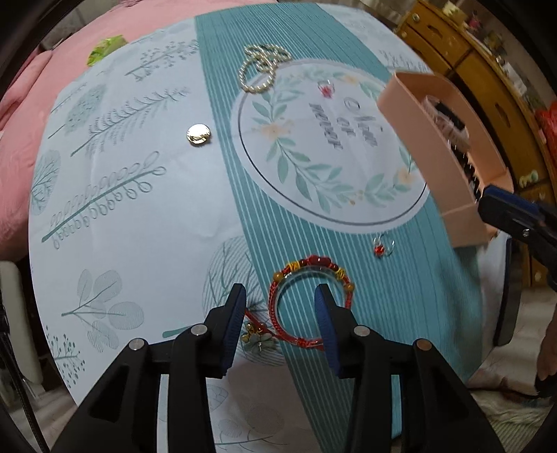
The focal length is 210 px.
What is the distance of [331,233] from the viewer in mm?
156

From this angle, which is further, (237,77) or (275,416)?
(237,77)

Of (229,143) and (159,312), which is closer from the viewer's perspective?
(159,312)

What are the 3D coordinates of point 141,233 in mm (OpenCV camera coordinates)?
(-108, -2, 145)

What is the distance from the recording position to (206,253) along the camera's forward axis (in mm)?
147

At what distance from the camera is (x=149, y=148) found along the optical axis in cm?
15.6

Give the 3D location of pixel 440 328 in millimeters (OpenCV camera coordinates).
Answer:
(160, 90, 150)

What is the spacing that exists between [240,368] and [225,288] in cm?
6.3

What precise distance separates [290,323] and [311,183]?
106 millimetres

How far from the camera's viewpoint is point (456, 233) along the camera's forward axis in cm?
15.3

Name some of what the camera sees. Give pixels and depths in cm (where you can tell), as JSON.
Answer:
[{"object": "round table", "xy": [122, 209], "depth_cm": 14.7}, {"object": "red-stone ring", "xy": [381, 246]}, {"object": "pearl necklace", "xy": [261, 70]}, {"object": "red beaded bracelet", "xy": [308, 300]}, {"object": "green wrapper", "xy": [104, 49]}]

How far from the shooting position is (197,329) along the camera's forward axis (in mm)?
76

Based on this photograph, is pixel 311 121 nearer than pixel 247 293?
No

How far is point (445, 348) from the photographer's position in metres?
0.147

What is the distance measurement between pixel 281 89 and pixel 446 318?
27.9 centimetres

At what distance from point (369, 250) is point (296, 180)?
78mm

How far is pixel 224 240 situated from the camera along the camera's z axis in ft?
0.490

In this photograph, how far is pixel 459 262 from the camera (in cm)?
16.1
